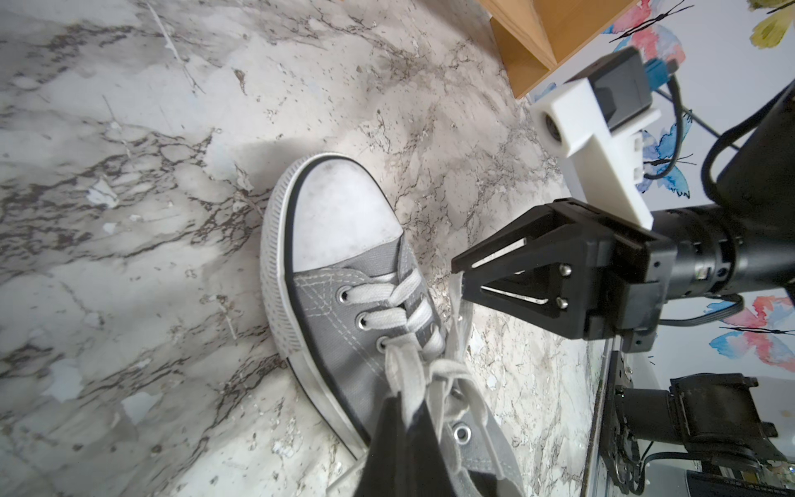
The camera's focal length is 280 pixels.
Operator: Approach-axis distance from fingertips to the sneaker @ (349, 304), please. In inches, please.
Robot: Roughly 1.9 in
Operator: The sneaker is on the left or the right of the end effector?
Robot: Left
Operator: To aim at the white toe cap, must I shift up or down in what my camera sees?
Robot: Up
Operator: The gripper needs to line up with the white toe cap; what side-to-side move does that take (inches)?
Robot: Left by 1.1 in
Operator: Distance from the jaw tips to the white toe cap along the approach axis (inches)?
Robot: Roughly 2.6 in
